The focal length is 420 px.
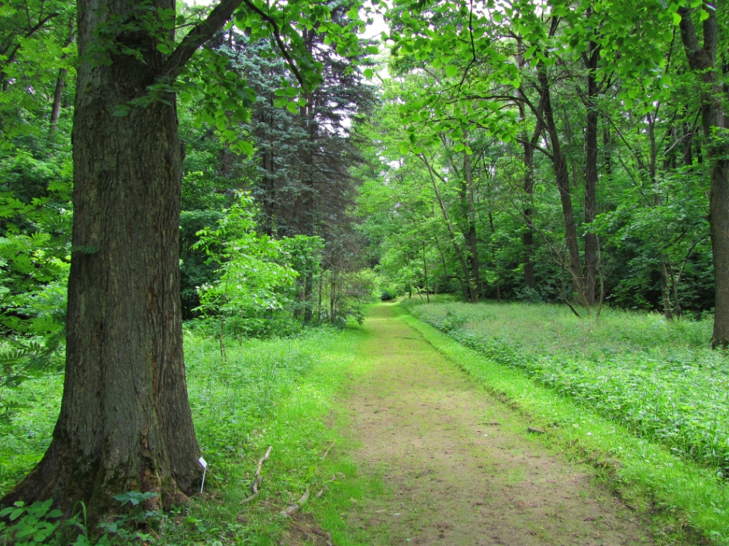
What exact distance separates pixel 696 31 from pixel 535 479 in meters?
13.9

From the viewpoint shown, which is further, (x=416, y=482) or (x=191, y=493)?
(x=416, y=482)

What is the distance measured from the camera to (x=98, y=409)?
286cm

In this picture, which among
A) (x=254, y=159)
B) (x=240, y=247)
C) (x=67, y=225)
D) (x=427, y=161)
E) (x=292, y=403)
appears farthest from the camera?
(x=427, y=161)

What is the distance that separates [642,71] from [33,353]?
578 centimetres

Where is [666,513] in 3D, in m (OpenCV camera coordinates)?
(2.47, 1.97, 3.39)

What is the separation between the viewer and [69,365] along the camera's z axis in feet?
9.63

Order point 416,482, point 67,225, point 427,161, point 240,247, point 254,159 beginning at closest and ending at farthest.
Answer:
point 67,225, point 416,482, point 240,247, point 254,159, point 427,161

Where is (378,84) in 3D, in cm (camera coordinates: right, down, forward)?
(69, -895, 2002)

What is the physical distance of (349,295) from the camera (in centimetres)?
1676

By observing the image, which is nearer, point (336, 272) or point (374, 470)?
point (374, 470)

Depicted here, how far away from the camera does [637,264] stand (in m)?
17.5

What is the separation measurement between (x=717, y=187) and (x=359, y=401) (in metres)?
8.33

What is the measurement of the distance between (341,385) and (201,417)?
12.4 ft

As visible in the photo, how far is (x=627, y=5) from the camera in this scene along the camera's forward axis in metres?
4.03

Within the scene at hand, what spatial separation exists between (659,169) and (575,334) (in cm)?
943

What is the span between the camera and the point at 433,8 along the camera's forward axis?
474cm

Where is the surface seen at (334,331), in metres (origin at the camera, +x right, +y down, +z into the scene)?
(-1.09, 2.17, 15.48)

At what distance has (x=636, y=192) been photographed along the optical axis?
43.8 feet

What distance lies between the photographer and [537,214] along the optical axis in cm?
1961

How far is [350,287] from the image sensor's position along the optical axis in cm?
1676

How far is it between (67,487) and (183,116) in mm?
19125
